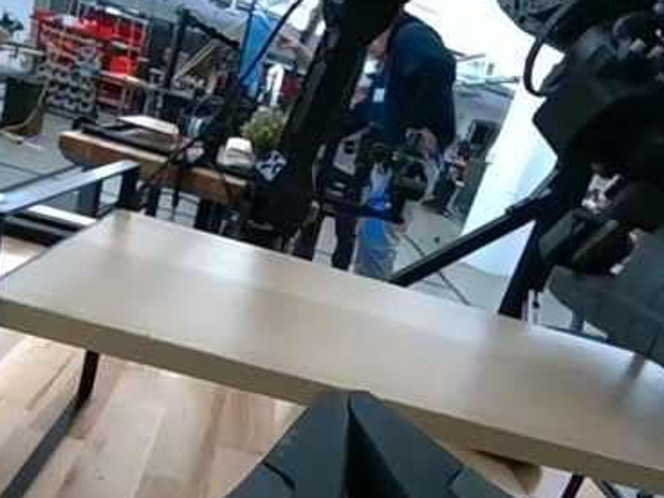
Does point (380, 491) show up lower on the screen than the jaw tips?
yes
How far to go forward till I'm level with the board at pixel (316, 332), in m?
0.177
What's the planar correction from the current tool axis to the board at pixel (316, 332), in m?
left 0.003 and down 0.051
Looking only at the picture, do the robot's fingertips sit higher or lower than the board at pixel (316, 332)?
lower
